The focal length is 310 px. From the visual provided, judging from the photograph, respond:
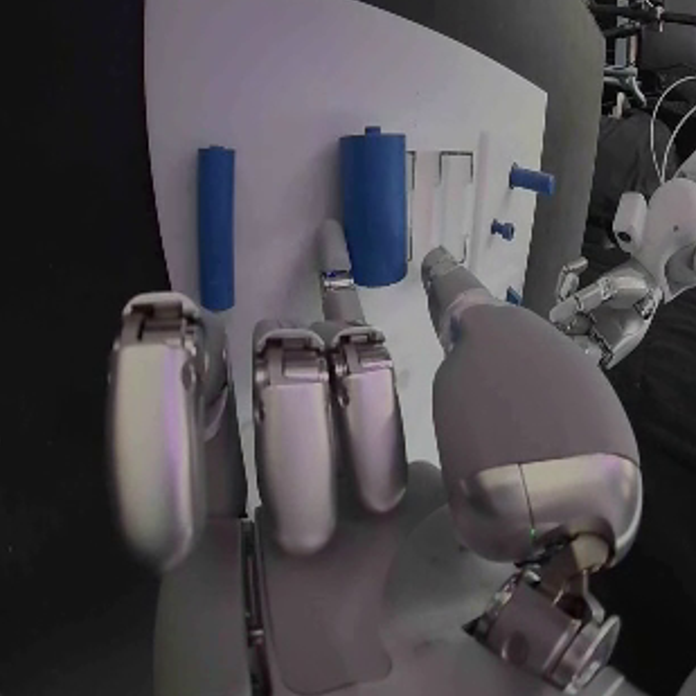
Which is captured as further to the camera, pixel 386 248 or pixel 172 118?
pixel 386 248

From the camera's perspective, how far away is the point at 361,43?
0.121 m

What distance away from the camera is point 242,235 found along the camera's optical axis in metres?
0.127

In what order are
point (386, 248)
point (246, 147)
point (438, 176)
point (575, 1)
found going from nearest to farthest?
1. point (246, 147)
2. point (386, 248)
3. point (438, 176)
4. point (575, 1)

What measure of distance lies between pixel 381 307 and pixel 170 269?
0.128 m

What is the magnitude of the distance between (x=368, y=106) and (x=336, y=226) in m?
0.055

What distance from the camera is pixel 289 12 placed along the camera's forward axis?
97 mm

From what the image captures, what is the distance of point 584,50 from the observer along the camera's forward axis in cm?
29.5

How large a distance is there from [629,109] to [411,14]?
156.2 cm

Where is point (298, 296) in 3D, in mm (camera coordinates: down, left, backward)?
(-21, 26, -157)

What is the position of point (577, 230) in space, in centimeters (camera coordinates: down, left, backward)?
(-19.4, -49.6, -50.9)

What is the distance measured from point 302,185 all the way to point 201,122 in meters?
0.053

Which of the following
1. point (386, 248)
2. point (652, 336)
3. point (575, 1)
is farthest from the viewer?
point (652, 336)

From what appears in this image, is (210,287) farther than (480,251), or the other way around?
(480,251)

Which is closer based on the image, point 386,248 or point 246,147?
point 246,147

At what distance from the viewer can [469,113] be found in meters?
0.183

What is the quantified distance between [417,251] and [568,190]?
0.420m

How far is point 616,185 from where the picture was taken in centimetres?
80.7

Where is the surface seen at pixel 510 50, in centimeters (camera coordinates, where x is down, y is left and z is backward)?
(-21.5, -14.0, -19.0)

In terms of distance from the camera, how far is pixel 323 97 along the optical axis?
0.403ft

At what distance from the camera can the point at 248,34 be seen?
0.307ft

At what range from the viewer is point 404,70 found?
140 mm

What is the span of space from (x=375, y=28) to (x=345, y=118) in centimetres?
4.4
